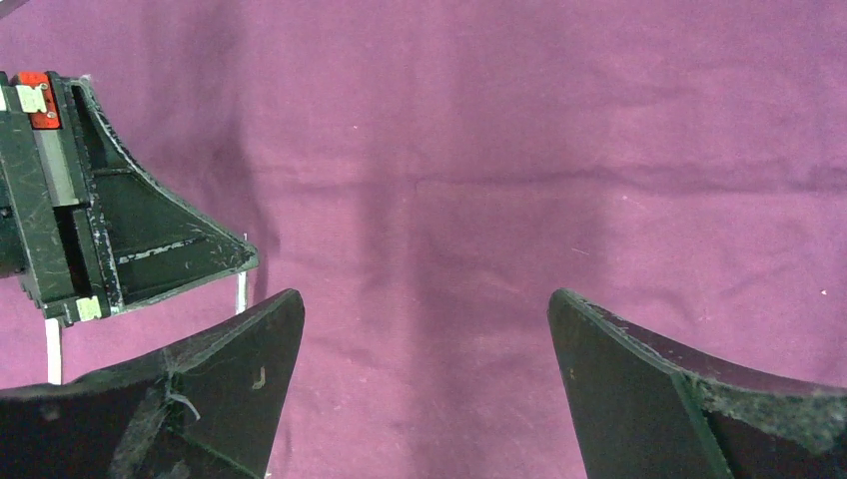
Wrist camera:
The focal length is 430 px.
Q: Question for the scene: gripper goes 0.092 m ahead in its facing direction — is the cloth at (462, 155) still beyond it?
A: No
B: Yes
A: B
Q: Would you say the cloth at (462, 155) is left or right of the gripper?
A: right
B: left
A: A
